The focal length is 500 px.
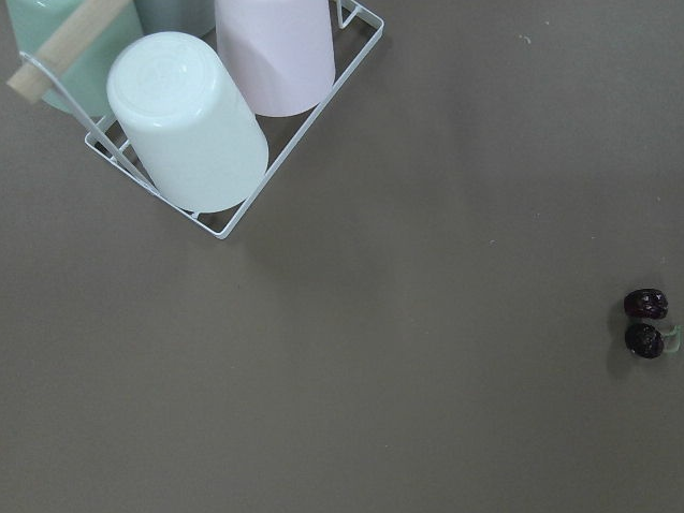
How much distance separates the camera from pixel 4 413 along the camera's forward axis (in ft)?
1.17

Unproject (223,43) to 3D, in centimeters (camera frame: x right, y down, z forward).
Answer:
(-6.7, -12.0, 28.2)

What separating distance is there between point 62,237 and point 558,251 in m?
0.39

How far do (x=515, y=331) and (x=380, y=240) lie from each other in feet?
0.41

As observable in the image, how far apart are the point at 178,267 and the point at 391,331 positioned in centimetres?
17.0

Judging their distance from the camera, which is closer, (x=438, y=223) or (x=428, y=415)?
(x=428, y=415)

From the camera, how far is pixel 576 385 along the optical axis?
1.257 feet

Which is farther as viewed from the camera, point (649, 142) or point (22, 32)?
point (649, 142)

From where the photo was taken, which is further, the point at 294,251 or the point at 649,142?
the point at 649,142

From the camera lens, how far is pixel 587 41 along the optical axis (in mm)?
441

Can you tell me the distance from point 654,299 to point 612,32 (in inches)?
9.55

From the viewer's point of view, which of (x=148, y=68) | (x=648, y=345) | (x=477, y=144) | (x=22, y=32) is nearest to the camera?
(x=148, y=68)

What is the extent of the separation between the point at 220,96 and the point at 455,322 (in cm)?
24.3

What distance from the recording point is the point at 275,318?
1.245 ft

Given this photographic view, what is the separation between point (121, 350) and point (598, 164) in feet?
1.34

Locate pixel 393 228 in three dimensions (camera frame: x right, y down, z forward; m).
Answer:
(0.041, -0.023, 0.398)

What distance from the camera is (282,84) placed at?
0.967ft

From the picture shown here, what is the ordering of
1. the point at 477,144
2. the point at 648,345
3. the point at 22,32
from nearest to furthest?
the point at 22,32 → the point at 648,345 → the point at 477,144

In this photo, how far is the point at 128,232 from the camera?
15.16 inches

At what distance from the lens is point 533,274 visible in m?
0.40

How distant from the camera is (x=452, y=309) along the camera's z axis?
1.275ft

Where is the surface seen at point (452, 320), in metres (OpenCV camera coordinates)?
(0.086, 0.050, 0.387)

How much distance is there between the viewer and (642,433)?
37.9 centimetres
